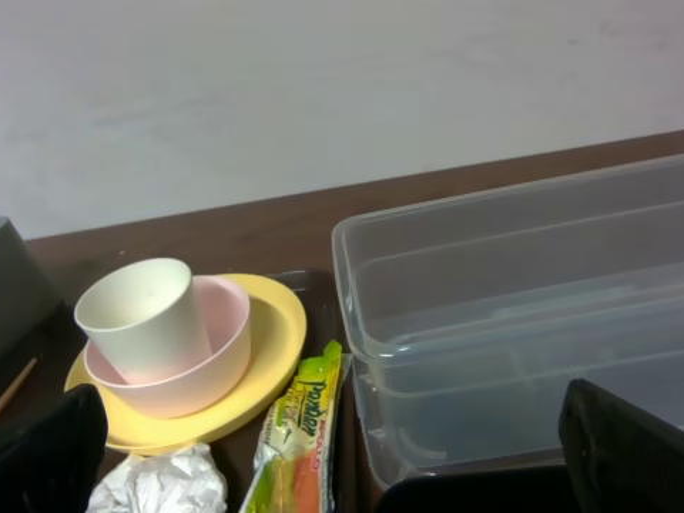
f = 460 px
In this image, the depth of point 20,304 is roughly 424 millimetres.
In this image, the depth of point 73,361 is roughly 386 millimetres.
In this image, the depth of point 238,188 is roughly 613 millimetres.
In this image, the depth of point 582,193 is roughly 309 millimetres.
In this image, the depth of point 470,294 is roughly 346 millimetres.
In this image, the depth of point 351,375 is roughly 310 millimetres.
